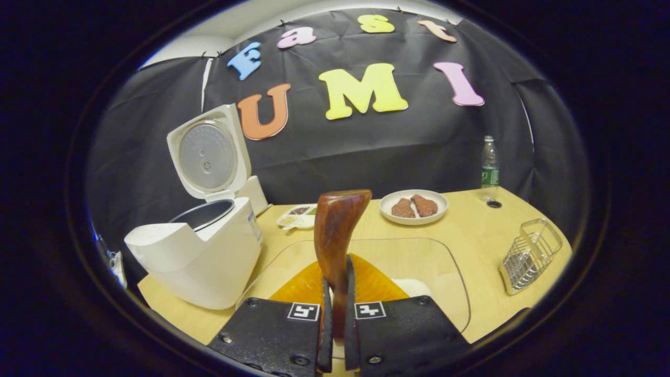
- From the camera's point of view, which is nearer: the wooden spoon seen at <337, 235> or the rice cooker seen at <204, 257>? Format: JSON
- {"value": "wooden spoon"}
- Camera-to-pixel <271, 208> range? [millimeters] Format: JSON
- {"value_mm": 722}
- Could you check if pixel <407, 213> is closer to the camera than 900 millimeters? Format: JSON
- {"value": true}
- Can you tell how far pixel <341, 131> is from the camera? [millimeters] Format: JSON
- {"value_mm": 665}
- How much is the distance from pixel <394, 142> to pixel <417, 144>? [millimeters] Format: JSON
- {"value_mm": 97}
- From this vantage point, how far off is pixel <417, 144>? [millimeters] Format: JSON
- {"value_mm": 616}
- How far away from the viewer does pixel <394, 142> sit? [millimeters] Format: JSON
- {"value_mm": 636}
